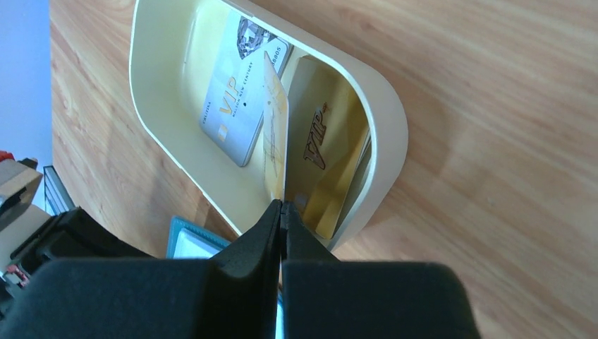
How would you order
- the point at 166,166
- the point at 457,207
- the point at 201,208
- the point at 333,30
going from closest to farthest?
the point at 457,207, the point at 333,30, the point at 201,208, the point at 166,166

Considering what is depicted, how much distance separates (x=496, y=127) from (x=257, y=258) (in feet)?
0.344

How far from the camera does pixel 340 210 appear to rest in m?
0.147

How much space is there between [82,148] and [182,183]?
10.84 inches

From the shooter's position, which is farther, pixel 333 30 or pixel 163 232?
pixel 163 232

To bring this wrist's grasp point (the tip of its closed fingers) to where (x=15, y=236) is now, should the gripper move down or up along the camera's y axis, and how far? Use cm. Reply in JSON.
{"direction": "down", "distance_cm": 3.1}

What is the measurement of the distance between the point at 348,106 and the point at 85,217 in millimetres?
245

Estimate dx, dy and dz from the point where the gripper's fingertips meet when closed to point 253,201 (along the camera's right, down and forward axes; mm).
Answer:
(-20, 1, 39)

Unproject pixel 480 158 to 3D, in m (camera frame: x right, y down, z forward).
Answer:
(0.076, -0.004, 0.124)

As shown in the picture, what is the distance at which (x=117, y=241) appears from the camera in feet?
0.874

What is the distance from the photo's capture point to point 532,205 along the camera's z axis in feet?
0.377

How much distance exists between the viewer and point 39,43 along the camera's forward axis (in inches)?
18.05

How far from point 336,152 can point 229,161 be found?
0.287 ft

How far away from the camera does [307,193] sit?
0.521ft

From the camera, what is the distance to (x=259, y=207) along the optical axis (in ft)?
0.607

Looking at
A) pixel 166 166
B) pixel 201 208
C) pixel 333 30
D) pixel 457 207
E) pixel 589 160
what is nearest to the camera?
pixel 589 160

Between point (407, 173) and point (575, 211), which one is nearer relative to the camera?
point (575, 211)

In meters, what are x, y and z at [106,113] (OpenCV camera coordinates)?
(-0.227, -0.065, 0.361)

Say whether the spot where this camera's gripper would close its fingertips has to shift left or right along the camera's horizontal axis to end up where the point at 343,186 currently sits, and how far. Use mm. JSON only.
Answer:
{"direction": "right", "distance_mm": 28}

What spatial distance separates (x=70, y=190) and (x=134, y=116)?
12.45 inches

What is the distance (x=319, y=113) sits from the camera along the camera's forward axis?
153mm

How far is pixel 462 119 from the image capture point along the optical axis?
0.410 feet

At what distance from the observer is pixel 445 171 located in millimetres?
133

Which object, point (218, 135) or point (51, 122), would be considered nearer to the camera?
point (218, 135)

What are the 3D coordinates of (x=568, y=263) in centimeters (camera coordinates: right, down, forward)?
(10.1, 3.6, 11.1)

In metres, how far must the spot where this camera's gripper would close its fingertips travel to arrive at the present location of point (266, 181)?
0.027

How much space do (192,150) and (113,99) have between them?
0.202 m
